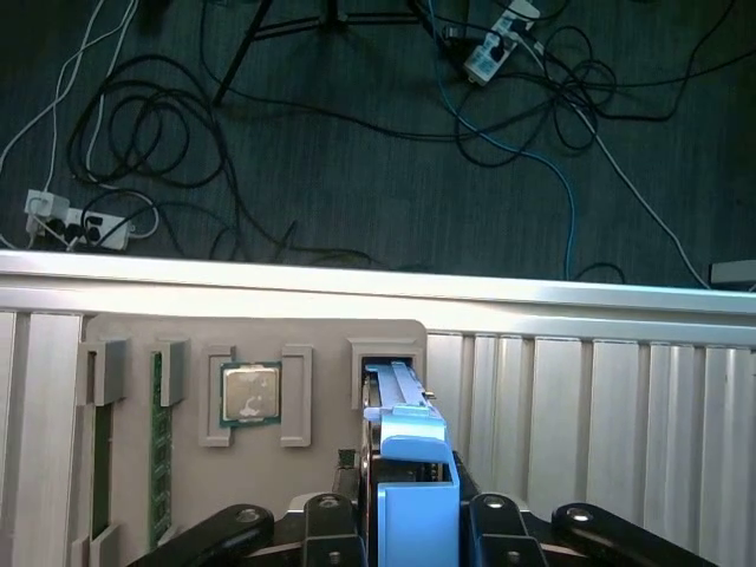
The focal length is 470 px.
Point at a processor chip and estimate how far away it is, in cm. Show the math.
Position in the image: (248, 384)
Endpoints: (250, 364), (250, 423)
Size in pixels = 423 - 364 = 59 px
Real size ≈ 3.6 cm
Distance from the camera = focal length · real size / size in pixels = 470 · 3.6 / 59 = 28.7 cm
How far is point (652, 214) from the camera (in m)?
1.187
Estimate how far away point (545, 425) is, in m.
0.307
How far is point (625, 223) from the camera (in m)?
1.182
